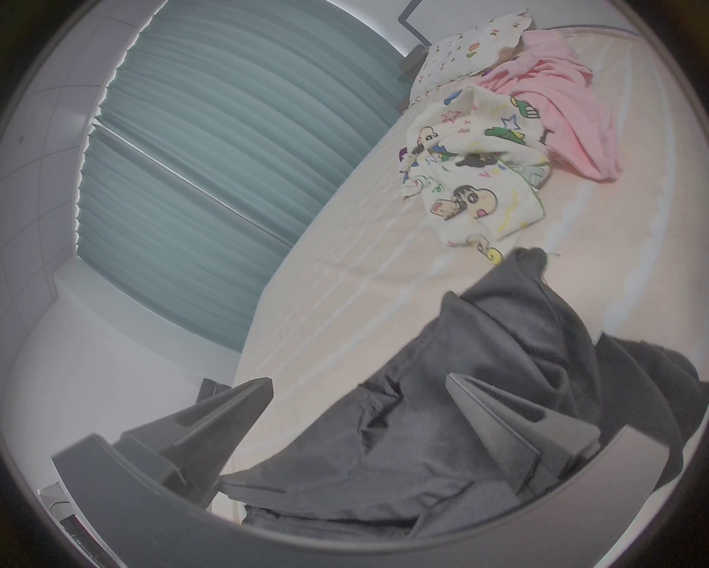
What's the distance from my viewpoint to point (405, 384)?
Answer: About 154 mm from the camera.
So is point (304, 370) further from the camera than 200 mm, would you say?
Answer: Yes.
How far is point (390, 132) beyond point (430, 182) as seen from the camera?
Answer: Point (390, 132) sits 588 mm further back.
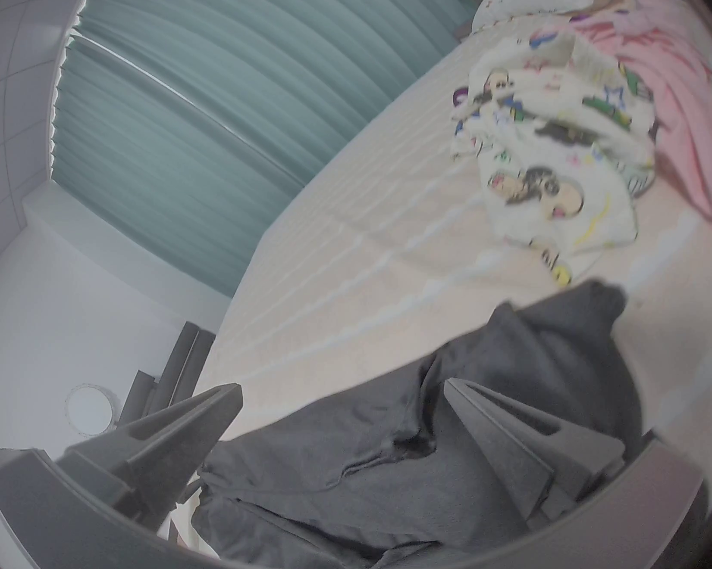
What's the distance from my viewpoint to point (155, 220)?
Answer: About 1527 mm from the camera.
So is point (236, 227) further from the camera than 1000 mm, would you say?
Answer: Yes.
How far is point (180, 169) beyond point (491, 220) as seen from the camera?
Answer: Point (180, 169) sits 1087 mm further back.
